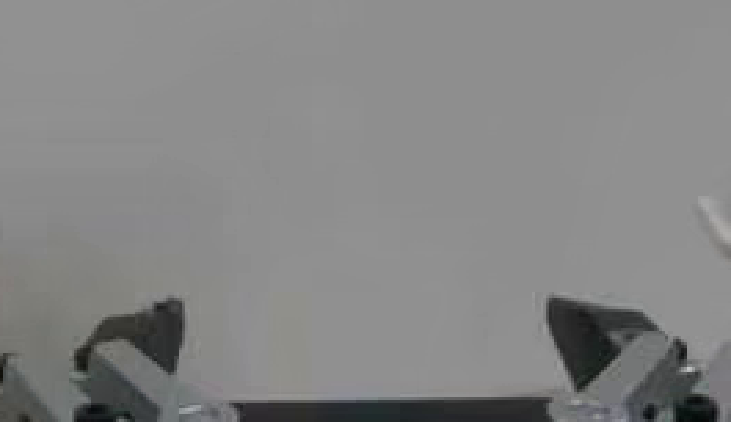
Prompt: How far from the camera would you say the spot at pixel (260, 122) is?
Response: 71.8 centimeters.

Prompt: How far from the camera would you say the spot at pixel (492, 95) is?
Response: 68.9 centimeters.

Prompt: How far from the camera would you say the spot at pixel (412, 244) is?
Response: 72.0 centimeters.

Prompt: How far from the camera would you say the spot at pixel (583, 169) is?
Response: 69.1 centimeters.

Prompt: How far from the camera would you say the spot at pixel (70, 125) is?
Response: 74.0 centimeters.

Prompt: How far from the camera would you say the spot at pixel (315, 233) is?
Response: 72.9 centimeters.

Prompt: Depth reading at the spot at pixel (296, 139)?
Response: 71.6 centimeters.

